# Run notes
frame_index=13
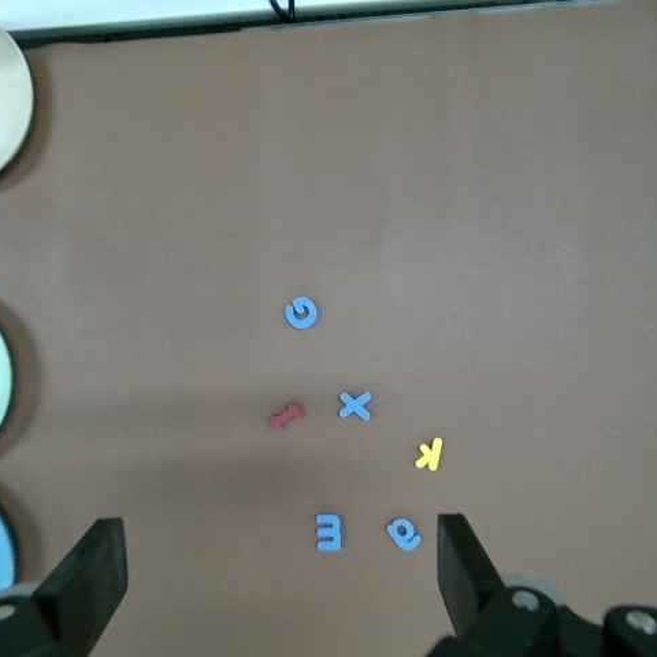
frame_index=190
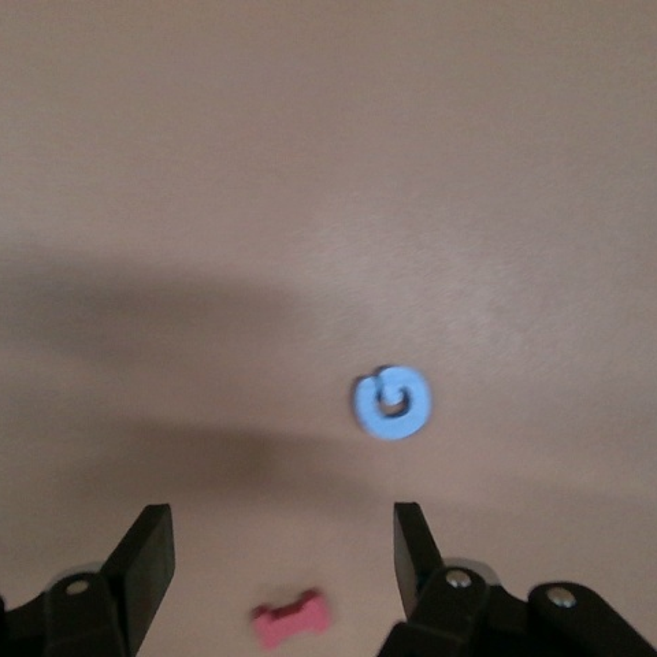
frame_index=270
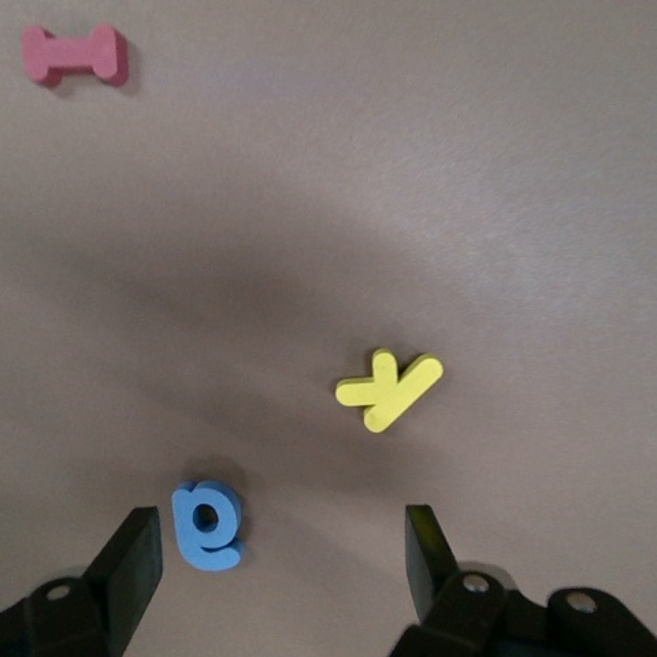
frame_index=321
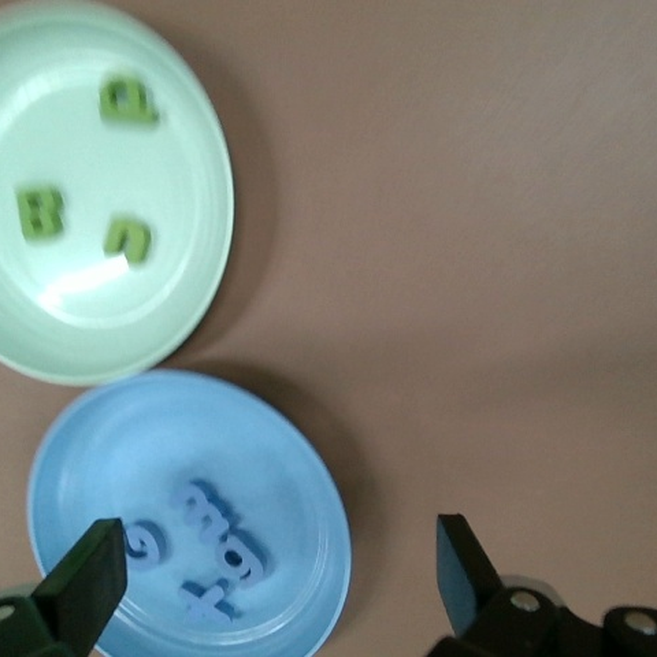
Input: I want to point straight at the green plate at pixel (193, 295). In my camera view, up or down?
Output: up
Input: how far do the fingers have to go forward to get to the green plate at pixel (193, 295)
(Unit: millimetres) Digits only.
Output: 130
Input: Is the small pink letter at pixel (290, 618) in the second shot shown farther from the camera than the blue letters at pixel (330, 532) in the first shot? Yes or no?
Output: No.
